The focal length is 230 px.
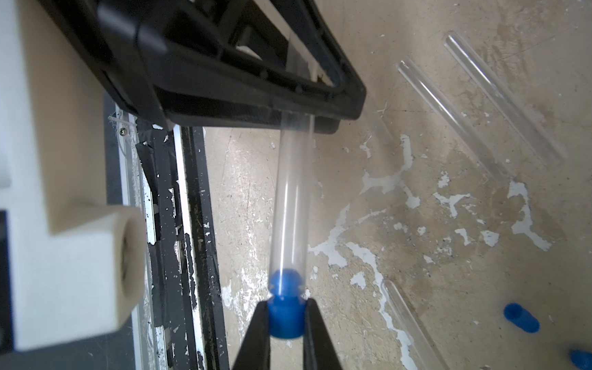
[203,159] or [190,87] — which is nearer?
[190,87]

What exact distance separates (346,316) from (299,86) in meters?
0.228

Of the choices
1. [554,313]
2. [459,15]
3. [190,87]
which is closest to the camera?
[190,87]

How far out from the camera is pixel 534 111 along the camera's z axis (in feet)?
0.763

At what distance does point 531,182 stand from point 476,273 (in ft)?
0.311

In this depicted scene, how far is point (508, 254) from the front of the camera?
0.744 ft

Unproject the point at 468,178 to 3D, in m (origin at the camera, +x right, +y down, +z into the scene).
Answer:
(0.169, -0.006, 0.236)

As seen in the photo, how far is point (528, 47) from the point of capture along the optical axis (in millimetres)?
237

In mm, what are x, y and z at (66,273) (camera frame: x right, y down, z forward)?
(-54, 19, 51)

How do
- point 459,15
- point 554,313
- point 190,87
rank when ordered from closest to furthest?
1. point 190,87
2. point 554,313
3. point 459,15

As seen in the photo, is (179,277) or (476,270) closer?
(476,270)

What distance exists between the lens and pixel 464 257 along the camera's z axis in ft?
0.758

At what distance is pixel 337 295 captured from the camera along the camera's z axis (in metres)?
0.243

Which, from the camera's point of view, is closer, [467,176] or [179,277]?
[467,176]

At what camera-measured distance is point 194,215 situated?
27.2cm

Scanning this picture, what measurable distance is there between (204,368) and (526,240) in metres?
0.351

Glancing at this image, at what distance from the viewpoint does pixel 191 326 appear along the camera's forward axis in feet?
0.856

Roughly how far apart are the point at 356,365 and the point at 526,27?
0.356 metres

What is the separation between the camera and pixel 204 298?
0.263 meters

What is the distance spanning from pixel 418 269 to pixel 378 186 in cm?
8.5

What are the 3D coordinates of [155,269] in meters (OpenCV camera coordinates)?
(-0.171, 0.096, 0.270)

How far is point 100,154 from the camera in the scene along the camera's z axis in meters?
0.076

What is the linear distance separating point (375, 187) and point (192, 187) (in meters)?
0.212
